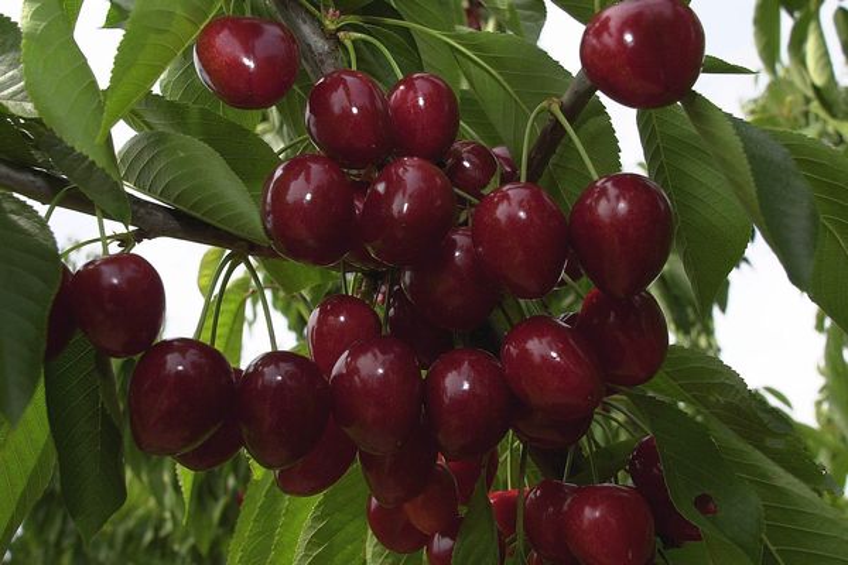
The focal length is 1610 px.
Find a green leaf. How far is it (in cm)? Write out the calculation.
Location: (85, 435)
Endpoints: (75, 336), (96, 531)
Span in the image = sqrt((96 - 75)**2 + (531 - 336)**2) = 196 px
True span ~ 4.5 cm
Depth = focal length * true span / span in the image = 1610 * 4.5 / 196 = 37.0 cm
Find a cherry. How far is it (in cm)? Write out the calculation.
Location: (622, 232)
Endpoints: (619, 297), (625, 175)
Span in the image = sqrt((625 - 619)**2 + (297 - 175)**2) = 122 px
True span ~ 2.6 cm
Depth = focal length * true span / span in the image = 1610 * 2.6 / 122 = 34.3 cm
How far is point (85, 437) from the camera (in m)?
0.37
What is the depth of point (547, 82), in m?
0.41
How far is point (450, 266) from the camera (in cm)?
36.1
